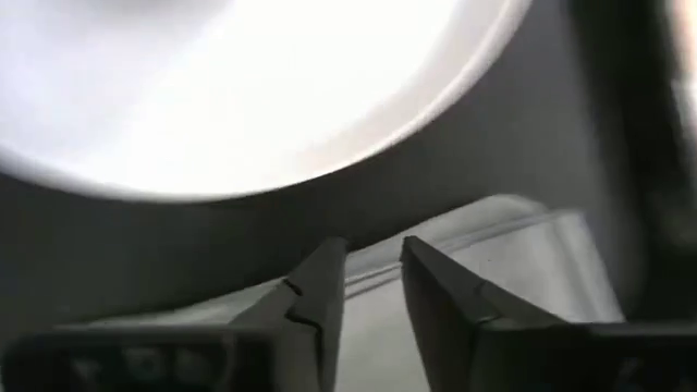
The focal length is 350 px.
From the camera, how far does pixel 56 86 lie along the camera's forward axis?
12.5 cm

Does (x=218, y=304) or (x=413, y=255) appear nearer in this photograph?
(x=413, y=255)

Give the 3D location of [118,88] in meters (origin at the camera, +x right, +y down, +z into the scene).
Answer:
(-0.084, -0.039, 0.129)

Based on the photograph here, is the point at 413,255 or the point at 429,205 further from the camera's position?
the point at 429,205

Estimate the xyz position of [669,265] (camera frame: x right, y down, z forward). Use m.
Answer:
(0.143, 0.031, 0.155)

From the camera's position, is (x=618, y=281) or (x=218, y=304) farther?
(x=618, y=281)

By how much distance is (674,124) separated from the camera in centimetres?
15.2

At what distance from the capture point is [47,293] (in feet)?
0.422

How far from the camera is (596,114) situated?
16.0 centimetres

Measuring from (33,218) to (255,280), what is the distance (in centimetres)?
8.5

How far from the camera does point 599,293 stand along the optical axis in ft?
0.480

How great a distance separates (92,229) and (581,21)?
0.225 metres

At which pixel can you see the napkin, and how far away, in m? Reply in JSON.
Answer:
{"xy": [512, 271], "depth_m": 0.143}

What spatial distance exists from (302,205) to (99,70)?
0.294ft

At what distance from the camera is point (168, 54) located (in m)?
0.135

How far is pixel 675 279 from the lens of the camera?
0.502 ft

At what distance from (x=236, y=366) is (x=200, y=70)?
0.418 ft

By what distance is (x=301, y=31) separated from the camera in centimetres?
14.1
